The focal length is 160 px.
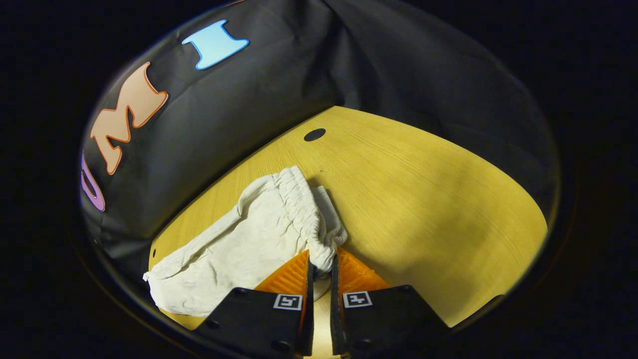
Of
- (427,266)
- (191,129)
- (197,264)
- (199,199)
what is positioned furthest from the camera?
(199,199)

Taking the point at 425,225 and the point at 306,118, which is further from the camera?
the point at 306,118

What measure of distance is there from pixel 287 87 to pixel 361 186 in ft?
1.449

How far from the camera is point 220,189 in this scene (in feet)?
1.447

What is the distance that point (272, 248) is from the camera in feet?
0.608

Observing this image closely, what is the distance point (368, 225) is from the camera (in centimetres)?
17.7

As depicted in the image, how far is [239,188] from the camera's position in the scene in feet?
1.245

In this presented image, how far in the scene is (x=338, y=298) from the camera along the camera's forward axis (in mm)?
68

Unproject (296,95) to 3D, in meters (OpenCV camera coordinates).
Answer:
(-0.080, -0.336, 0.457)

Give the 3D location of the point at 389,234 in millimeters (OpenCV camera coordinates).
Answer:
(76, 64, 156)

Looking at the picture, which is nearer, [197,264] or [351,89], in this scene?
[197,264]

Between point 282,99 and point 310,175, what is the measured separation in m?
0.348

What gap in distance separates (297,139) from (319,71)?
31.3 centimetres

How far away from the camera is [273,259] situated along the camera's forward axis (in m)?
0.172

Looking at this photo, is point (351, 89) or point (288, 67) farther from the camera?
point (351, 89)

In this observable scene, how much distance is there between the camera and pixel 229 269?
17.5 centimetres

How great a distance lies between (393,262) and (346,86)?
638mm

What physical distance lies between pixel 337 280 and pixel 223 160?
1.805 feet

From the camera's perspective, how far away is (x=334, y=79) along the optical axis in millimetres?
476

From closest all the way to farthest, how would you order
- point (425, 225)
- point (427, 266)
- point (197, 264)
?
point (427, 266) → point (425, 225) → point (197, 264)

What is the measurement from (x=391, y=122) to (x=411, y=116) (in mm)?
254

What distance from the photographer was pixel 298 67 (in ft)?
1.276

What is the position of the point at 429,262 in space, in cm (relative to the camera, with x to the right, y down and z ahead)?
(10.8, 8.9, 11.2)
